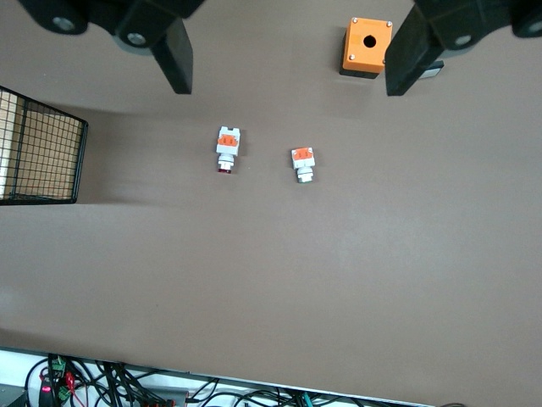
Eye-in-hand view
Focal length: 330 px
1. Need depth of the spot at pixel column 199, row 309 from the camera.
~24.2 inches.
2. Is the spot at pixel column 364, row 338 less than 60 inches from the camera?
Yes.
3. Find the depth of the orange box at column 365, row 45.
~22.2 inches.
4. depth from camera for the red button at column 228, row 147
~23.0 inches.
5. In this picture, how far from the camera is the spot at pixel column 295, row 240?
~24.2 inches.
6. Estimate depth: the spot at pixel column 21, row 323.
~24.2 inches.
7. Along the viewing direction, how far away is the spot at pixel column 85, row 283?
~24.2 inches.
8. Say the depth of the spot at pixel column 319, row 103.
~24.3 inches.
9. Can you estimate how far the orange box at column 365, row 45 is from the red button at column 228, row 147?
~11.7 inches.
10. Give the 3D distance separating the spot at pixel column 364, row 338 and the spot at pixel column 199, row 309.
~12.4 inches.
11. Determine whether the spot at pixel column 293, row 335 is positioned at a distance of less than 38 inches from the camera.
Yes.
